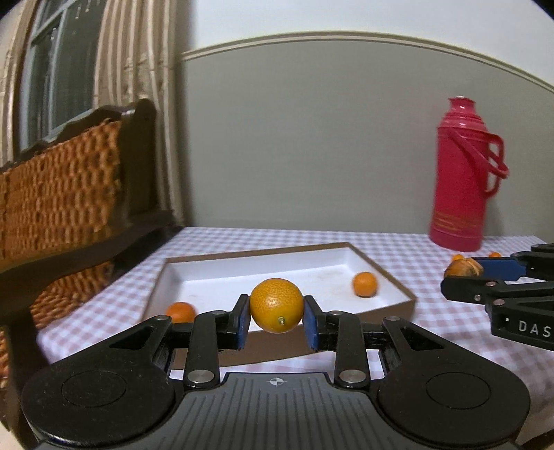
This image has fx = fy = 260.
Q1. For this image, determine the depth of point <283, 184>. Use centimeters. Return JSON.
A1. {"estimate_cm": 70.2}

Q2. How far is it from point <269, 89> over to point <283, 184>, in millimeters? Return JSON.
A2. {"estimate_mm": 275}

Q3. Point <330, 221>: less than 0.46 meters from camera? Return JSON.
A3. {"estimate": false}

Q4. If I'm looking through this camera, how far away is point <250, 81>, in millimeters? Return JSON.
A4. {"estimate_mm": 623}

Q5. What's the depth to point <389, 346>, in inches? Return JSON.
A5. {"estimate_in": 3.2}

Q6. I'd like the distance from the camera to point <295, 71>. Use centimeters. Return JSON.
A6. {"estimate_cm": 59.2}

